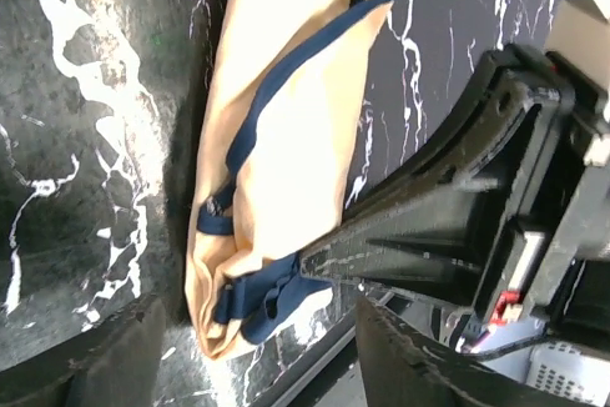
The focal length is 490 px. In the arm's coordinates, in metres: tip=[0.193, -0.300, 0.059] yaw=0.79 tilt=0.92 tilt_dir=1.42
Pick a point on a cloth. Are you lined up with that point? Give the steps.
Cloth: pixel (308, 4)
Where the gripper would land, going straight down: (162, 259)
Gap right in the picture ≈ 0.062 m
Gap up in the picture ≈ 0.090 m
Picture right, in the arm's axes = (cos(yaw), sin(yaw)) = (cos(0.79), sin(0.79)) = (0.704, 0.710)
Picture up, in the arm's axes = (-sin(yaw), cos(yaw)) = (-0.710, 0.704)
Move = gap right × picture right + gap up × picture up = 0.062 × (0.704, 0.710) + 0.090 × (-0.710, 0.704) = (-0.020, 0.107) m
Goal = tip + move = (0.193, -0.300) + (-0.020, 0.107) = (0.173, -0.193) m
Distance to move = √((-0.020)² + 0.107²) = 0.109 m
Lined up (within 0.02 m)? 0.109 ≥ 0.02, so no
